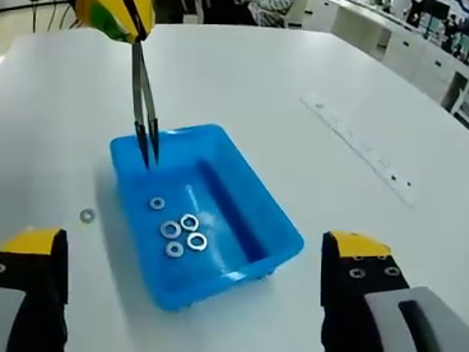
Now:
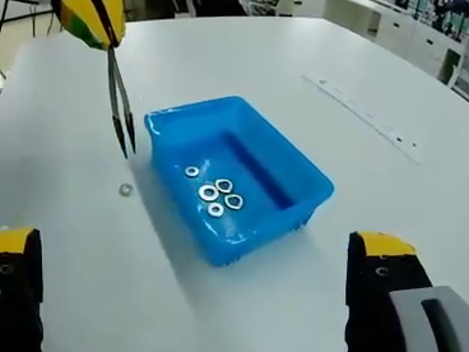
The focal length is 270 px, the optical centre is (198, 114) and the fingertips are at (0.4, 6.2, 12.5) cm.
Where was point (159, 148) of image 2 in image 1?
[125, 174]
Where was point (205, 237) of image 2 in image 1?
[156, 281]
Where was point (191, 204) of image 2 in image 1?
[149, 242]
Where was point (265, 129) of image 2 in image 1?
[241, 166]
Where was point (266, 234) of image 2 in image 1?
[226, 283]
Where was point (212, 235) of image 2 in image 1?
[164, 279]
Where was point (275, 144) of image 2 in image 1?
[249, 185]
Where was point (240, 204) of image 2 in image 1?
[203, 246]
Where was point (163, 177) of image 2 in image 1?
[125, 208]
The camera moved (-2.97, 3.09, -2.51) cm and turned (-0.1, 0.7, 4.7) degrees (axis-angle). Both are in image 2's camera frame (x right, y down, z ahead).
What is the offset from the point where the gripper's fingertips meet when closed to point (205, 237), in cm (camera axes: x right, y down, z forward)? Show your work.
Same point in image 1: (156, 281)
Lens distortion: too large to triangulate
Depth ~ 19.1 cm
Right of the camera ~ 0.6 cm
Down from the camera ~ 9.4 cm
Offset = (right, down, depth) - fingertips = (0.6, 9.4, 19.1) - (0.4, 6.2, 12.5) = (0.2, 3.2, 6.6) cm
Between the fingers? no
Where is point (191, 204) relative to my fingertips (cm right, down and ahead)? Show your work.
Same point in image 1: (149, 242)
Lens distortion: too large to triangulate
Depth ~ 20.1 cm
Right of the camera ~ -0.5 cm
Down from the camera ~ 7.0 cm
Offset = (right, down, depth) - fingertips = (-0.5, 7.0, 20.1) - (0.4, 6.2, 12.5) = (-0.9, 0.8, 7.6) cm
Between the fingers? no
